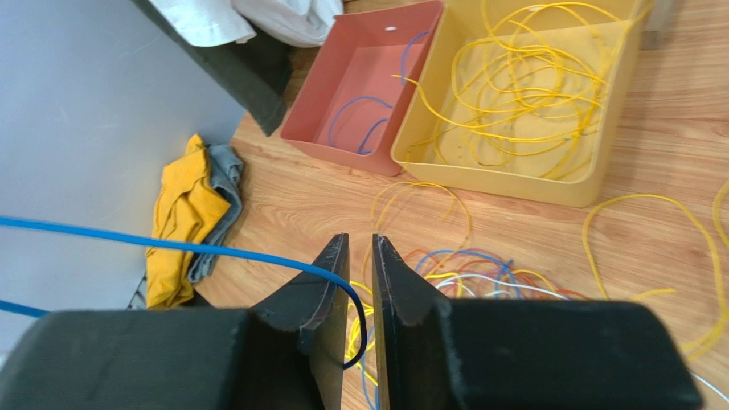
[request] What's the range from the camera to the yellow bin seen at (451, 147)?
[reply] 407 millimetres.
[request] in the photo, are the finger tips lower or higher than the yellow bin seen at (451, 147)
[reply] Lower.
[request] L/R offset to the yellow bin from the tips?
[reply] Right 102 millimetres.
